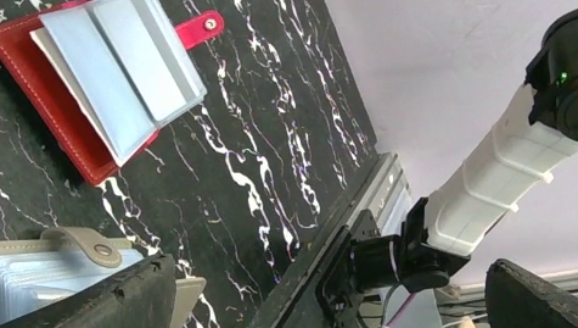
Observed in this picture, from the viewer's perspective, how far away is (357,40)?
826 millimetres

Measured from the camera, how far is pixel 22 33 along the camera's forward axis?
1.061 feet

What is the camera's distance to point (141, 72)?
0.390 m

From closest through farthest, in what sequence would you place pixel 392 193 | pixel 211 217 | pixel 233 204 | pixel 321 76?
pixel 211 217 → pixel 233 204 → pixel 321 76 → pixel 392 193

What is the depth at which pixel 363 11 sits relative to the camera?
80.6 cm

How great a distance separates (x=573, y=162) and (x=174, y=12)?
2.053 feet

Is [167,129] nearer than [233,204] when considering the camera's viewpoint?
Yes

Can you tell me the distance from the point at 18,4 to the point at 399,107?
1.992 feet

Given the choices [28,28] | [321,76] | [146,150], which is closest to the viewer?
[28,28]

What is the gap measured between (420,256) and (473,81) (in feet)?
1.108

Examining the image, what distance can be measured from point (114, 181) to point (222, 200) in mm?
115

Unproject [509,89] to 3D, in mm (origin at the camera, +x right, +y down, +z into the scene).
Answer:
(330, -111, 769)

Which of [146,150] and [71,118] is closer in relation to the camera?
[71,118]

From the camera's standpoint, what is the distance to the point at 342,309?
23.20 inches

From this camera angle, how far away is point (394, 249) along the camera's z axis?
603 millimetres

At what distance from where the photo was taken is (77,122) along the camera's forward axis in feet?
1.111

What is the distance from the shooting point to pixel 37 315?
9.9 centimetres

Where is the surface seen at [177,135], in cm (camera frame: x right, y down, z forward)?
(-9.0, -2.2, 44.1)

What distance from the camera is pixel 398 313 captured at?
2.389 feet

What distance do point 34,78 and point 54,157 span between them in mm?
49

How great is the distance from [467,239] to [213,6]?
0.351 meters

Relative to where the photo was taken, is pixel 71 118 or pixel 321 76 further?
pixel 321 76

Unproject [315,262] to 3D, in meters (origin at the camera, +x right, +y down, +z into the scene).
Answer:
(0.031, 0.110, 0.582)
